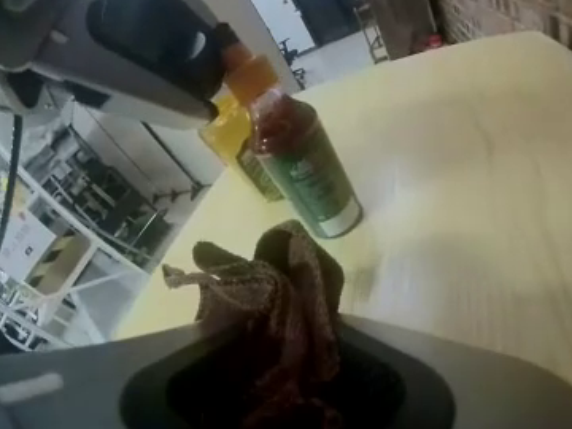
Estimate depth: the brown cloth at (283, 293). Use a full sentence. The brown cloth at (283, 293) has a depth from the camera of 9.4 centimeters.
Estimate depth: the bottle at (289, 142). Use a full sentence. The bottle at (289, 142) has a depth from the camera of 15.1 centimeters.
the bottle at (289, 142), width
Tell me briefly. For the bottle at (289, 142), the width is 4.8 centimeters.
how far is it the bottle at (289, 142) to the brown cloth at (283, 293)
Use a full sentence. The real-world distance between the bottle at (289, 142) and the brown cloth at (283, 293) is approximately 9.3 centimeters.
